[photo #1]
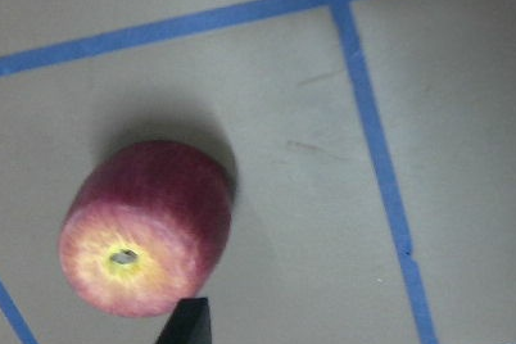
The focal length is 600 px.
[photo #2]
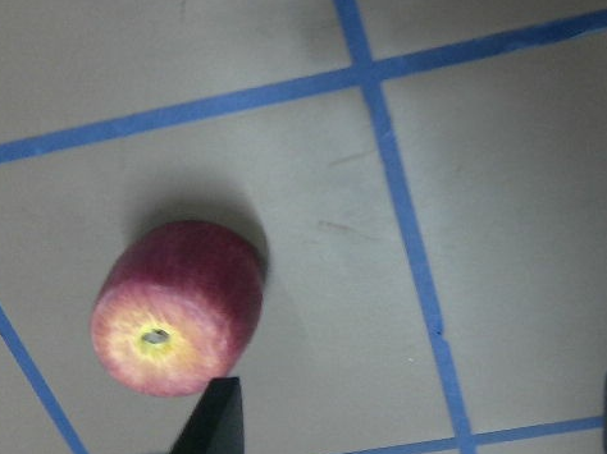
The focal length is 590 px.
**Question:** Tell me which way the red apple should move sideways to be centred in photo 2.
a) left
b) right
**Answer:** b)

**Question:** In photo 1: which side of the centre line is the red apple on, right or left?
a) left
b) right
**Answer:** a)

